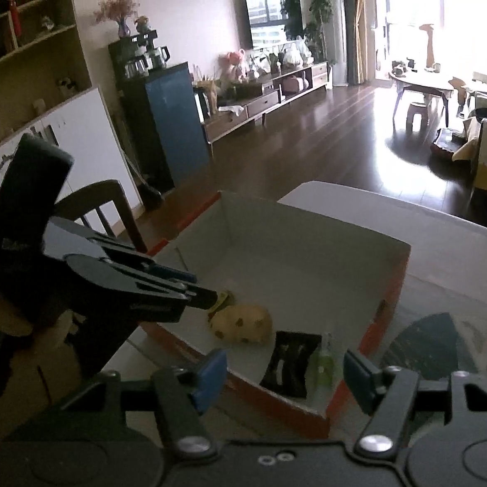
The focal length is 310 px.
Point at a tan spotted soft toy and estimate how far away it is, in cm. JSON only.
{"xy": [243, 324], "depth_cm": 34.7}
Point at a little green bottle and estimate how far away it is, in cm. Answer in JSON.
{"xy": [325, 364], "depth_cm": 33.0}
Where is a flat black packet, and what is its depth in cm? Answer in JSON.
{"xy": [291, 363], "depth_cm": 32.6}
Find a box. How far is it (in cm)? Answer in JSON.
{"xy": [196, 219], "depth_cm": 39.7}
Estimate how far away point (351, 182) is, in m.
1.986
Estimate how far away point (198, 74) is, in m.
2.202
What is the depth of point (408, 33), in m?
2.918
